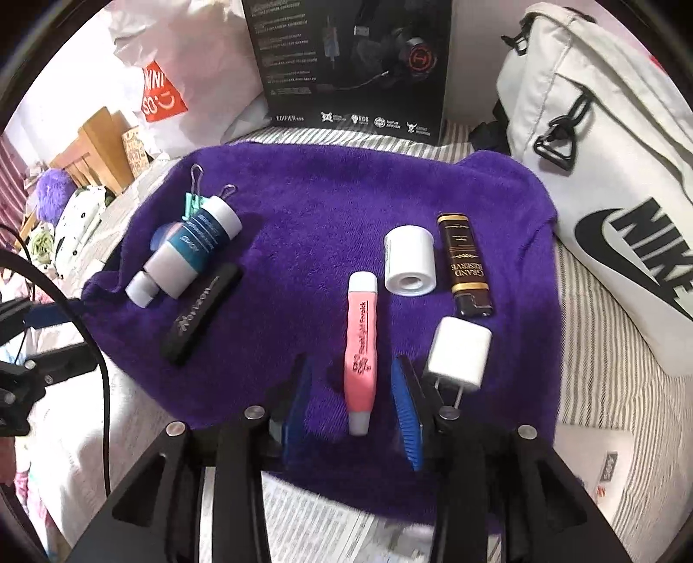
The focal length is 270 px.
Q1. Should I advise someone starting from the black Horizon bar to search to the left in the image for the white tape roll?
A1. no

Q2. If you stood in front of the camera, facing it, which way, right or left, would you turn your head to look straight at the dark lighter?
A2. left

Q3. Say someone nudges the black Horizon bar straight toward the middle of the picture. Would it slide right or left?
A3. right

Q4. Suppose the picture is drawn on a screen starting at its bottom row. Which shows up first, the dark lighter or the white charger plug?
A4. the white charger plug

Q5. If the image were spun half a turn in its own plane, would the dark lighter lie to the left or right of the white-and-blue bottle at (195, 247)?
A5. left

Q6. Working rightmost-first in the camera view, which should be grasped before the other, the white-and-blue bottle at (195, 247) or the white charger plug?
A6. the white charger plug

